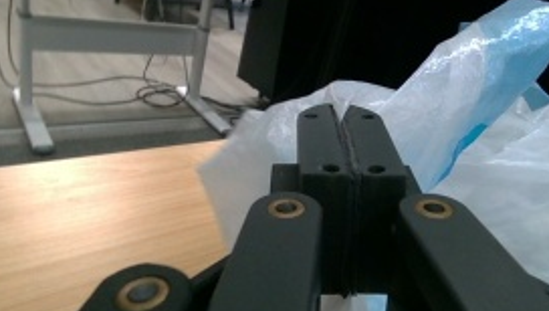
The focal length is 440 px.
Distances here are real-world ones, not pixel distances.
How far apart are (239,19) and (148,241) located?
146.70 inches

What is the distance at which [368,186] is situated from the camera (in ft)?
0.28

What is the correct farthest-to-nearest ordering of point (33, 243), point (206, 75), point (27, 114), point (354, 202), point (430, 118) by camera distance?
point (206, 75) > point (27, 114) > point (33, 243) > point (430, 118) > point (354, 202)

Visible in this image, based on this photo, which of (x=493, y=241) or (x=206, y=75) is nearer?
(x=493, y=241)

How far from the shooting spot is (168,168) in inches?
22.12

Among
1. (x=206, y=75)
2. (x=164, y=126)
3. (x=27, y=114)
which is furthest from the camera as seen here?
(x=206, y=75)

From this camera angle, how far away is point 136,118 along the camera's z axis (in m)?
2.00

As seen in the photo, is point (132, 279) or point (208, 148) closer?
point (132, 279)

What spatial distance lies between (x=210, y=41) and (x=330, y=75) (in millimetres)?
1819

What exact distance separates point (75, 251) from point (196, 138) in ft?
5.20

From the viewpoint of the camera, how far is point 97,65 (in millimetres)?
2418

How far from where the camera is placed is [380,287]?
8.9cm

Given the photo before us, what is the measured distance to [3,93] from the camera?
1905 millimetres

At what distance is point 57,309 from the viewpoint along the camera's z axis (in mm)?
350

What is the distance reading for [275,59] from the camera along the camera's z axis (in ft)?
6.40

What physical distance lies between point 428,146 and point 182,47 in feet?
6.73

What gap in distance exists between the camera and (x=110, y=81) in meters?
2.28

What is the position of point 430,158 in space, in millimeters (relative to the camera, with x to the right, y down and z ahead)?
(51, 1, 139)

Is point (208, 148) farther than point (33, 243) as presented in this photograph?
Yes

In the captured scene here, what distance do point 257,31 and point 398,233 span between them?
2157mm

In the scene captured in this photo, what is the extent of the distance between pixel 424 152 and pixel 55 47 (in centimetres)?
190.6

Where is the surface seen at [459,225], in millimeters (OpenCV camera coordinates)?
(31, 12, 70)

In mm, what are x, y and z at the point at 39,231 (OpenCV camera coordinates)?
(-216, 70, 420)
